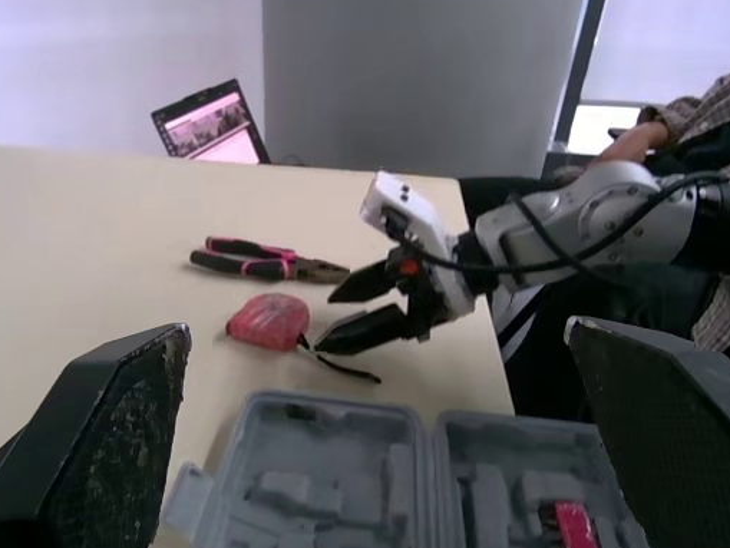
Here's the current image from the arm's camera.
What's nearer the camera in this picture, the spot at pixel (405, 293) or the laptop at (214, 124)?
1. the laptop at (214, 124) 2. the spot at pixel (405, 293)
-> 2. the spot at pixel (405, 293)
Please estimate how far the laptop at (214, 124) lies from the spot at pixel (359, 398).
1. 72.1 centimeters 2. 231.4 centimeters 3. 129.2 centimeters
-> 1. 72.1 centimeters
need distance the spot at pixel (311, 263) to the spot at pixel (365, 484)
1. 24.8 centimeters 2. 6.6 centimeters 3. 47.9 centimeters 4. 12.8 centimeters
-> 1. 24.8 centimeters
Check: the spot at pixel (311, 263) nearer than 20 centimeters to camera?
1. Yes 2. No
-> 2. No
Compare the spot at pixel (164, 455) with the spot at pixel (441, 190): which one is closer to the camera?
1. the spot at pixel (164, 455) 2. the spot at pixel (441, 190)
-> 1. the spot at pixel (164, 455)
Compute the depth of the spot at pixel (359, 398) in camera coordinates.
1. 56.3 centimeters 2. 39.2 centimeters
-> 2. 39.2 centimeters
